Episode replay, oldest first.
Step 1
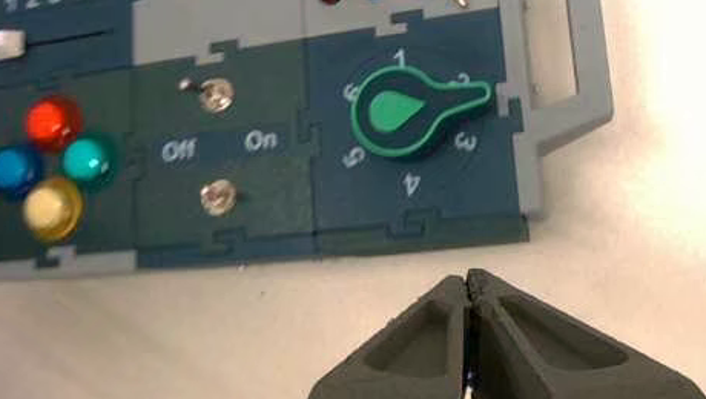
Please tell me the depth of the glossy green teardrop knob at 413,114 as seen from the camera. 29.1 centimetres
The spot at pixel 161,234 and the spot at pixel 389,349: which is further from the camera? the spot at pixel 161,234
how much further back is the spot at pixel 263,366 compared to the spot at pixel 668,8 6.2 centimetres
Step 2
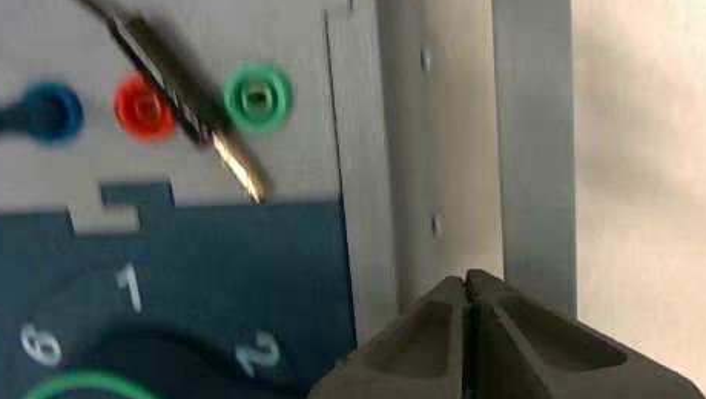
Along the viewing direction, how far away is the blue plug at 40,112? 14.6 centimetres
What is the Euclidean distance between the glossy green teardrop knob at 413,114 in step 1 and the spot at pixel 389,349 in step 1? 20.6 centimetres
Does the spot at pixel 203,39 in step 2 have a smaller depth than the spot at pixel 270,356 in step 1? yes
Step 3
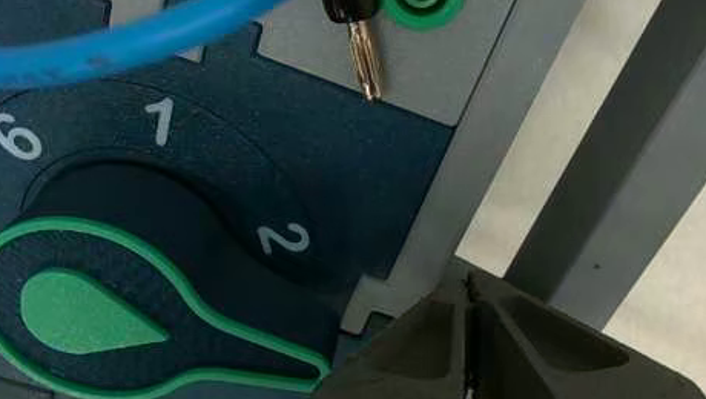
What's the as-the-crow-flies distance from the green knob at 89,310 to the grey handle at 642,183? 11.0 centimetres
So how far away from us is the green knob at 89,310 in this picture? 13.0 centimetres
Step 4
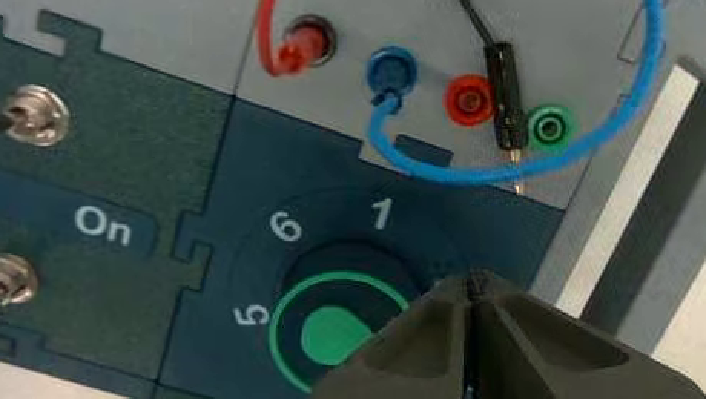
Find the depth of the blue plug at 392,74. 17.1 centimetres
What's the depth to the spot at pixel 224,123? 18.4 centimetres
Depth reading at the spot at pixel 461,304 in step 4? 11.4 centimetres
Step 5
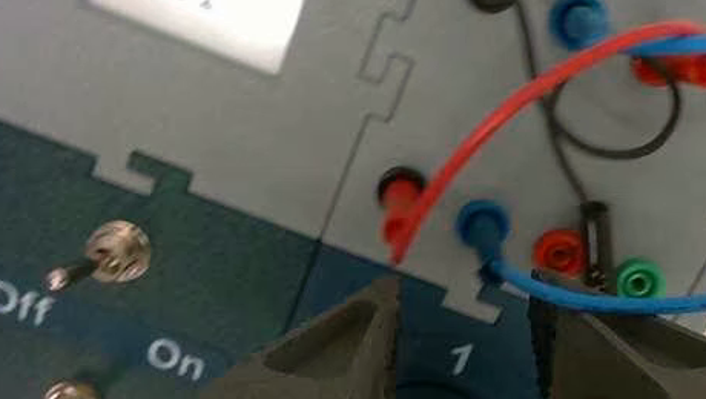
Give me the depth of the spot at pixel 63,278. 16.5 centimetres
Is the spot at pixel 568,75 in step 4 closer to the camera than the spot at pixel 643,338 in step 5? no
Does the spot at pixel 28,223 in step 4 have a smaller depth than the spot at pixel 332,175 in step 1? yes
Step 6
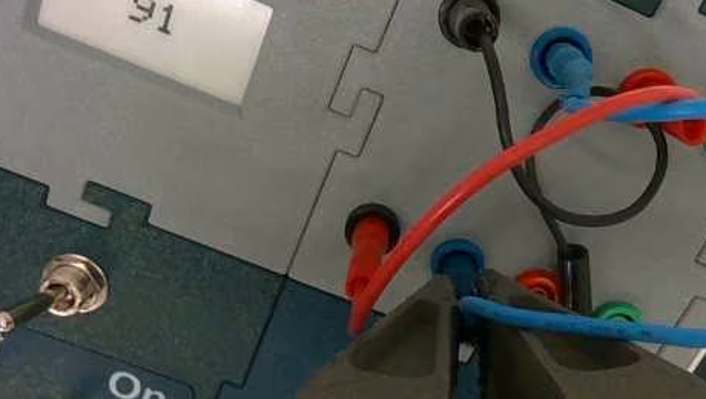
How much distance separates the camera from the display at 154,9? 15.0 centimetres
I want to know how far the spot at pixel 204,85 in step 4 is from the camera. 18.0 centimetres
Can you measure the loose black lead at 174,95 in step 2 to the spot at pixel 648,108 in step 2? 14.5 centimetres
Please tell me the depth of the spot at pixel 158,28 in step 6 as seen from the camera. 15.1 centimetres
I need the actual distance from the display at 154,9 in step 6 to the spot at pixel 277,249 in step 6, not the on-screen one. 6.3 centimetres
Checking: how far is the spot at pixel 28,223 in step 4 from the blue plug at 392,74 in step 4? 11.5 centimetres
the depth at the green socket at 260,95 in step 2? 13.8 centimetres
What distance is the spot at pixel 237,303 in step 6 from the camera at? 17.5 centimetres
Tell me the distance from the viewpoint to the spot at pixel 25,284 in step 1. 48.2 centimetres
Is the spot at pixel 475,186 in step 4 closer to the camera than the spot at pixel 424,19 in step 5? no
